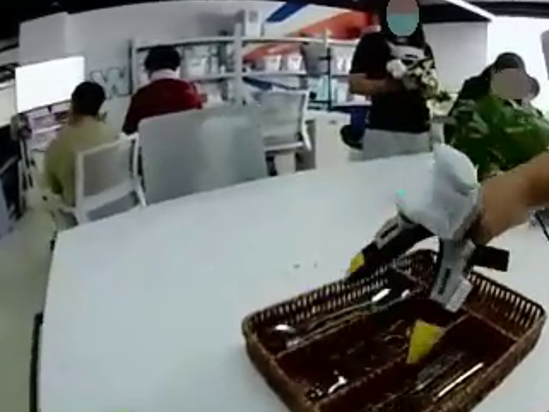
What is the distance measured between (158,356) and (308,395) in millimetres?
207

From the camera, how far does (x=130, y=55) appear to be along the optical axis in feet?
13.032

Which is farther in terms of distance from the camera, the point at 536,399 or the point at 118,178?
the point at 118,178

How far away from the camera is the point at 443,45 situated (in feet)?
16.308

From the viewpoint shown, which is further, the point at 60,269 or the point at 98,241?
the point at 98,241

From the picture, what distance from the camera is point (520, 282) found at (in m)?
0.525

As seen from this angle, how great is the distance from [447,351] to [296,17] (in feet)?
16.739

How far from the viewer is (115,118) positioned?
4.120 metres

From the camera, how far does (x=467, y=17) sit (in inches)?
178.12

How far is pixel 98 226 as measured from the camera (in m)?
0.901

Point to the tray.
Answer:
(288,339)

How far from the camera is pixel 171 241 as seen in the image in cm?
77.8

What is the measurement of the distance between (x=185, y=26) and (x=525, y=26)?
470.1 centimetres

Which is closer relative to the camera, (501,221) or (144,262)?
(501,221)

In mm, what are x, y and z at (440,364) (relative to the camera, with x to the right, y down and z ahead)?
(198, 194, 374)

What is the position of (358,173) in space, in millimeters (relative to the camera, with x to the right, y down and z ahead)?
(284, -113, 1210)

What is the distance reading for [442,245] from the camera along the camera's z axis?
0.315 metres

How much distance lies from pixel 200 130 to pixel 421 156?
918mm
